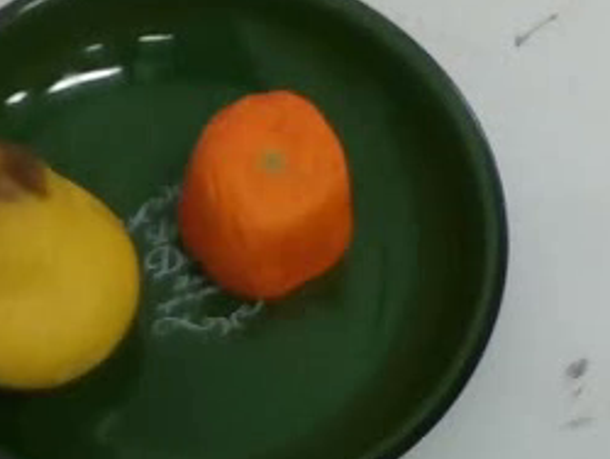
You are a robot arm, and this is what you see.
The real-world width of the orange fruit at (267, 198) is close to 2 in.
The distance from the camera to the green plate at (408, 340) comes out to 21 in.
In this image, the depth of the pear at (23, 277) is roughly 18 in.
